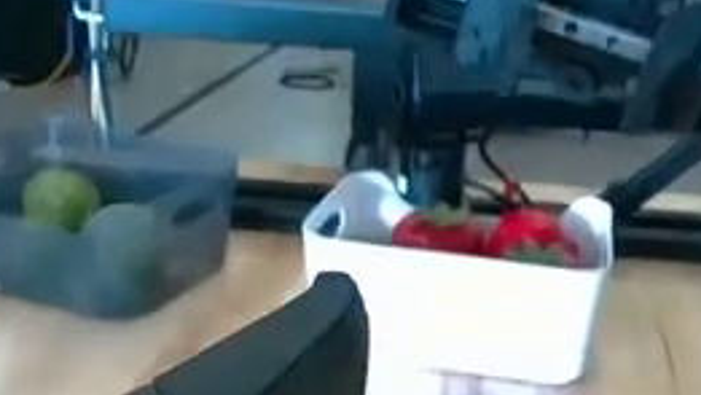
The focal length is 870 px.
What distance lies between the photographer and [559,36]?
0.379 metres

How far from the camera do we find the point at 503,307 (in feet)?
1.720

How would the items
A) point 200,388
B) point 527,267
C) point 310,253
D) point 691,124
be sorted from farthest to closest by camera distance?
point 310,253 > point 527,267 > point 691,124 > point 200,388

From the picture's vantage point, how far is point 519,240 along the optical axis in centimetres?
59.0

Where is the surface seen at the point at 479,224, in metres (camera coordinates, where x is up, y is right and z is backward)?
(-0.020, 0.096, -0.638)

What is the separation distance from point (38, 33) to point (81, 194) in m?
4.075

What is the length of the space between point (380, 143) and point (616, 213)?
8.28 inches

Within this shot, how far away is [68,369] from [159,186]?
19.2 centimetres

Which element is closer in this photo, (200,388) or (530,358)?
(200,388)

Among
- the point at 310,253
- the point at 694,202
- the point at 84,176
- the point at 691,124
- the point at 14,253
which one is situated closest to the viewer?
the point at 691,124

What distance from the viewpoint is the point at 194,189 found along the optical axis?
633 mm

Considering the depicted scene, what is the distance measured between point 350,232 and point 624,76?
11.91 inches

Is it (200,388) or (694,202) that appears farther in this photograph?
(694,202)

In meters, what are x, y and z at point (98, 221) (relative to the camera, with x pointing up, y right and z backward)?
(-0.014, -0.154, -0.592)

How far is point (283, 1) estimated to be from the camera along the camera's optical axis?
107.2cm

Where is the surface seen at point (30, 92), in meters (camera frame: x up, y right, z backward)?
(0.478, -1.396, -4.239)

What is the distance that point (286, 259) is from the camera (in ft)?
2.342

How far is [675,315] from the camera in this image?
2.061ft

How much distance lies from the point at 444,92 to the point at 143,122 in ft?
11.233

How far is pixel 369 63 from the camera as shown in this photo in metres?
1.118

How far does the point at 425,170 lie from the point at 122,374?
28.3 cm

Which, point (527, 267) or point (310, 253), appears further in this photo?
point (310, 253)

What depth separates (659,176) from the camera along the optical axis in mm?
702
